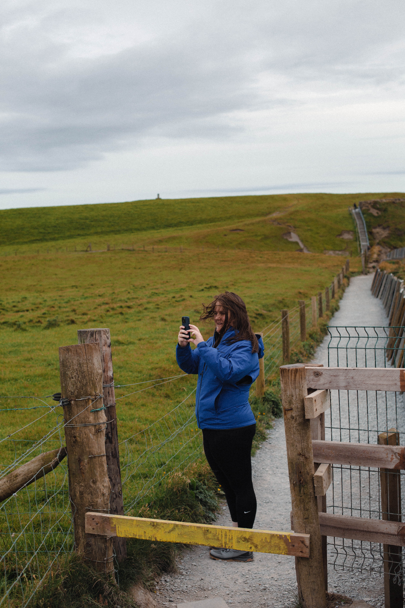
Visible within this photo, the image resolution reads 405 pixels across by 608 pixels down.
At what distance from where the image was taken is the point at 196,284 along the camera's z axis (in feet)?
94.6

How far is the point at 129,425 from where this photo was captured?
7914 millimetres

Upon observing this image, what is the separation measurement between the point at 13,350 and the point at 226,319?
1163cm

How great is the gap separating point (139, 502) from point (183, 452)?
183 cm

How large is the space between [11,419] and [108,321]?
1030 centimetres

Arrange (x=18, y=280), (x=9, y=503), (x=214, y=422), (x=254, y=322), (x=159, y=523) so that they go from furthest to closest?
1. (x=18, y=280)
2. (x=254, y=322)
3. (x=9, y=503)
4. (x=214, y=422)
5. (x=159, y=523)

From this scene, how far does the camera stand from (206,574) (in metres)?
4.12

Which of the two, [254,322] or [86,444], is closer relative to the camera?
[86,444]

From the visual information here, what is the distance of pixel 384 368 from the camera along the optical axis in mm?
3186

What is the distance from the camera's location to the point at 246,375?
384 centimetres

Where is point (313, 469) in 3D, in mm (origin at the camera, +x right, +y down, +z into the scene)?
(755, 1118, 3270)

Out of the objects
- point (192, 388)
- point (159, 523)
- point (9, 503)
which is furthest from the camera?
point (192, 388)

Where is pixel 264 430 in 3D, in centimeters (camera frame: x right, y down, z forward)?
(97, 199, 757)

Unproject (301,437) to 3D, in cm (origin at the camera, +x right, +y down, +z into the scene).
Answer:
(67, 89, 323)

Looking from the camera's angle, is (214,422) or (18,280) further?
(18,280)

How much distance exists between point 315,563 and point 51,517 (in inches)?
122

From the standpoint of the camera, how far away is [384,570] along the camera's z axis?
3.47m

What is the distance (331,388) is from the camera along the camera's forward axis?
334cm

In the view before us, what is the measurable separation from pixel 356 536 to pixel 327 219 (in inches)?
2941

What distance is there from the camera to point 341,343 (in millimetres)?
14234

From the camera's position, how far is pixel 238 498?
4.10m

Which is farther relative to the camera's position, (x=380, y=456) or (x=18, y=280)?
(x=18, y=280)

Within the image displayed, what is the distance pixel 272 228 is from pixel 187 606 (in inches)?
2517
